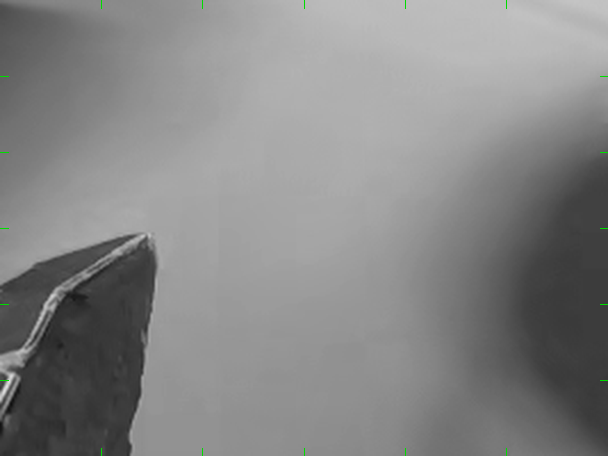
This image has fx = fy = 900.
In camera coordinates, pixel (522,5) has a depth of 22 centimeters.
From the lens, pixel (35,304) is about 8 centimeters away.
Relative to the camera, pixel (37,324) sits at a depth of 7 centimeters.
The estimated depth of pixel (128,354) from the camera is 9 centimeters.
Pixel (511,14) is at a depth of 22 centimeters.
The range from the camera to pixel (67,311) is 8 centimeters.
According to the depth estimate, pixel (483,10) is 22 centimeters from the camera.
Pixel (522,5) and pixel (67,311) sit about 17 centimeters from each other.
